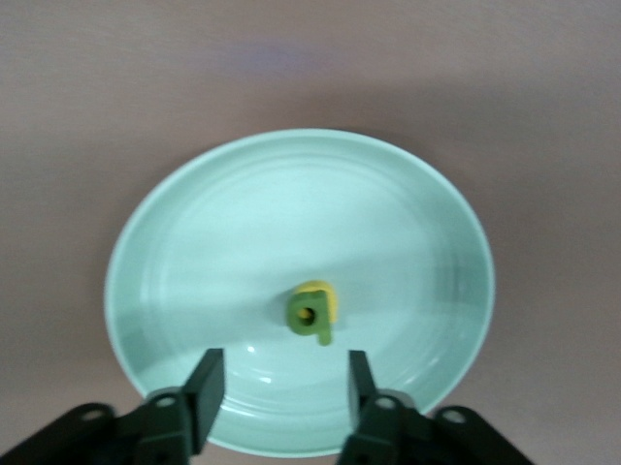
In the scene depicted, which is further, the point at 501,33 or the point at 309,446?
the point at 309,446

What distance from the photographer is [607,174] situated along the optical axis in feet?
0.679

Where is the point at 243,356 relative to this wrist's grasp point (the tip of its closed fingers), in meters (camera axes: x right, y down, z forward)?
(-0.031, 0.014, 0.061)

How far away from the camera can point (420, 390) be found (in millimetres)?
231

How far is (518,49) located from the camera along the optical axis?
179mm

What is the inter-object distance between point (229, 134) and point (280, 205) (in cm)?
4.3

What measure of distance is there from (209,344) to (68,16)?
174 mm

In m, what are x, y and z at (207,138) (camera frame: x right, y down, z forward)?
(-0.051, -0.047, 0.182)

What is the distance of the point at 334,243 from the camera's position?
203mm

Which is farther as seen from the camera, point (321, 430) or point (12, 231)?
point (321, 430)

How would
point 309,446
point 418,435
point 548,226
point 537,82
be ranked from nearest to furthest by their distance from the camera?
point 418,435 → point 537,82 → point 548,226 → point 309,446

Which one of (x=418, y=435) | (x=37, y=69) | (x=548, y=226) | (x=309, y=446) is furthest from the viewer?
(x=309, y=446)

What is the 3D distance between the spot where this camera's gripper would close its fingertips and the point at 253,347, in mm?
65

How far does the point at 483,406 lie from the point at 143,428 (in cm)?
24.3

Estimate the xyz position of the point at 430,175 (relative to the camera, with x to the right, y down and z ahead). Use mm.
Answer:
(56, -28, 179)

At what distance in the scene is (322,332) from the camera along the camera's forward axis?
0.205 metres

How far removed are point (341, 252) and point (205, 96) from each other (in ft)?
0.341

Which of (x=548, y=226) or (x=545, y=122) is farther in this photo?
(x=548, y=226)

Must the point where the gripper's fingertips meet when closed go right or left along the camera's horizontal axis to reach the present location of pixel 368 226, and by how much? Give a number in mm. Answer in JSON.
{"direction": "right", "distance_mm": 40}

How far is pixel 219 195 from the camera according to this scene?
18.4 cm

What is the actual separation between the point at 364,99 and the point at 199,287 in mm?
130

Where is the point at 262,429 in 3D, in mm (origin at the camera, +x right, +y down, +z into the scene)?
(-32, 124, 237)

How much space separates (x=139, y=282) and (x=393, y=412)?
0.462ft

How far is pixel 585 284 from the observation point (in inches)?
9.20

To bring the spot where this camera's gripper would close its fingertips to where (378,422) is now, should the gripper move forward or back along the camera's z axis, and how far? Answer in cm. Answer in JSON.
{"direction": "back", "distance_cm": 5.8}

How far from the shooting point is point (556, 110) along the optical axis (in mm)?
191

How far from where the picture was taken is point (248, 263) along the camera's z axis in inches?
8.00
